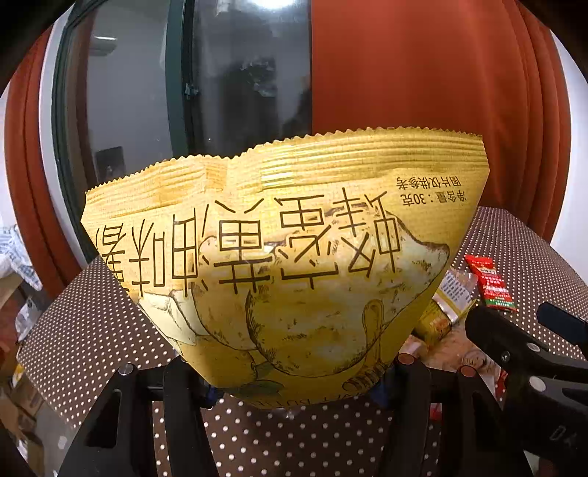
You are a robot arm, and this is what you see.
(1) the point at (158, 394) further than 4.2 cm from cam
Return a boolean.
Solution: true
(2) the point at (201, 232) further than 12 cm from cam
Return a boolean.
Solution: false
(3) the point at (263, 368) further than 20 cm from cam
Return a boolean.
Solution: false
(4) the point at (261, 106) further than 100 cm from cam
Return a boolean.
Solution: false
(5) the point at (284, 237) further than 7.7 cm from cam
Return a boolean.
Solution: false
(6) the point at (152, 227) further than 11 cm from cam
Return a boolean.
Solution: false
